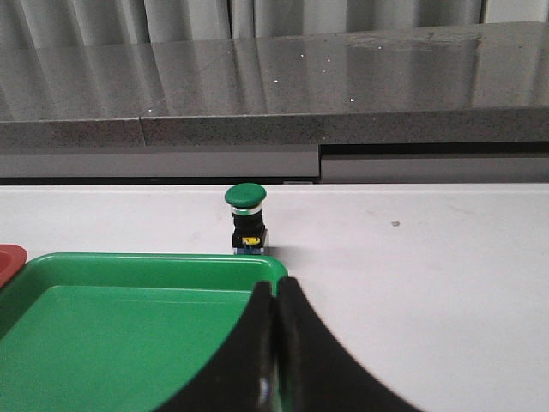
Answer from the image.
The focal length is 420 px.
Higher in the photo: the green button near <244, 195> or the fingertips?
In the photo, the green button near <244, 195> appears higher than the fingertips.
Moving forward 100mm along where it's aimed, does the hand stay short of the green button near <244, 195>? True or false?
true
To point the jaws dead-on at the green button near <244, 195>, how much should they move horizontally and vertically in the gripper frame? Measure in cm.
Go 2.9cm to the left and 6.3cm down.
